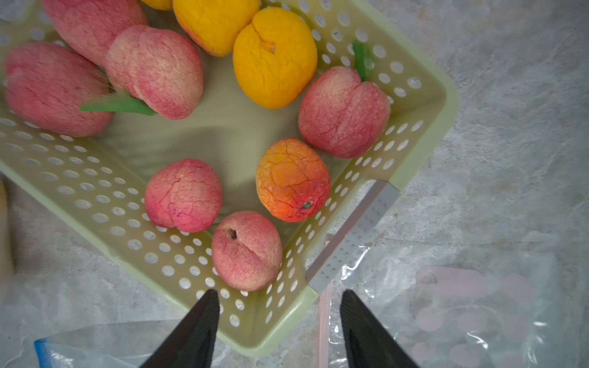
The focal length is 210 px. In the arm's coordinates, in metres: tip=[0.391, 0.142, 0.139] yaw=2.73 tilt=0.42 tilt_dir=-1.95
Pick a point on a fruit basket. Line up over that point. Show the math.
Fruit basket: pixel (95, 197)
Spot straight below the gripper: (284, 238)
Gap right in the picture ≈ -0.145 m
Gap up in the picture ≈ 0.038 m
Picture right, in the arm's axes = (cos(yaw), sin(yaw)) = (cos(2.73), sin(2.73)) = (-0.916, 0.400)
Picture up, in the arm's axes = (-sin(yaw), cos(yaw)) = (-0.400, -0.916)
Move = gap right × picture right + gap up × picture up = -0.145 × (-0.916, 0.400) + 0.038 × (-0.400, -0.916) = (0.118, -0.093) m
Target = tip + move = (0.391, 0.142) + (0.118, -0.093) = (0.509, 0.049) m
Distance to move = √(0.118² + (-0.093)²) = 0.150 m
Lined up already (within 0.02 m)? 0.150 ≥ 0.02, so no
